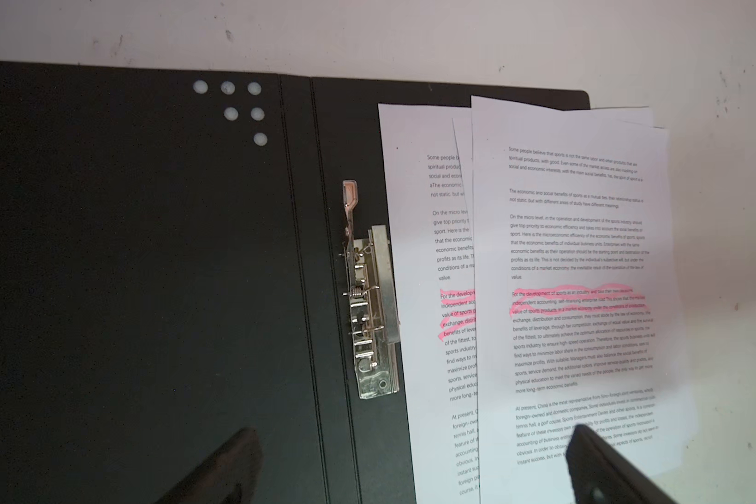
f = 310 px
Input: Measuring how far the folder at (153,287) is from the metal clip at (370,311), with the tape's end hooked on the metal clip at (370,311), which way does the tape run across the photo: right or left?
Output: left
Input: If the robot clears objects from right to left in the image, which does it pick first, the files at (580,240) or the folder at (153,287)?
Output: the files
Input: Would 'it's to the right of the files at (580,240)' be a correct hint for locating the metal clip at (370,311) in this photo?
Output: no
